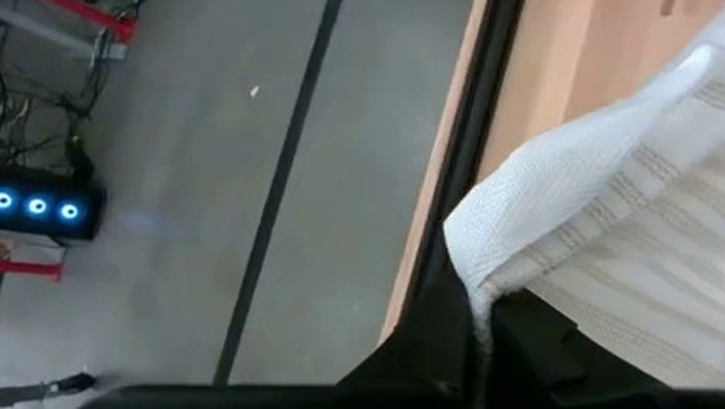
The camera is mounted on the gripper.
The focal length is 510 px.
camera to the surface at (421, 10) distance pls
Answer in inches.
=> About 58.1 in.
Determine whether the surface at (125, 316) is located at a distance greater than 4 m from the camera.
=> no
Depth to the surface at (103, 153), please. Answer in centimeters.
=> 270.3 cm.
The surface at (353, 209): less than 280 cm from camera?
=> yes
